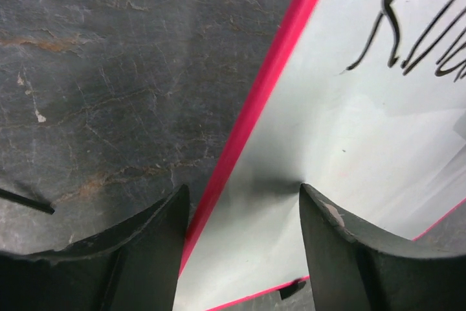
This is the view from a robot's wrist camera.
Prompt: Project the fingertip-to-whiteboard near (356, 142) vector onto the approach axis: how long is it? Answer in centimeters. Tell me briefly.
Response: Around 1.7 cm forward.

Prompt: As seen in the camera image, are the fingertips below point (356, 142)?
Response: Yes.

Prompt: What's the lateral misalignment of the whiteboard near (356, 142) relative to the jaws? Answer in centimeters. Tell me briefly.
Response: I'd say 5.9 cm to the right.

